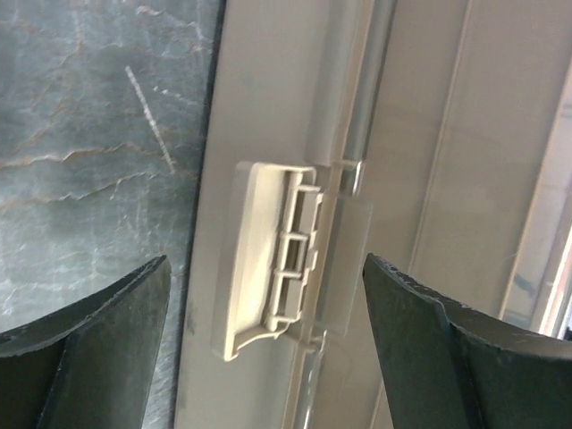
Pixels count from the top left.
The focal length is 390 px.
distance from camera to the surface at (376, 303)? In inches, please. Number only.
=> 5.2
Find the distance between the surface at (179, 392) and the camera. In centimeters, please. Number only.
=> 28.3
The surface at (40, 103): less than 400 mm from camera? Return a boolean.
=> true
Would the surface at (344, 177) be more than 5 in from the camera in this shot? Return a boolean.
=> true
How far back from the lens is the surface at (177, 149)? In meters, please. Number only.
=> 0.247
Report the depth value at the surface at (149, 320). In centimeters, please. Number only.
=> 11.8
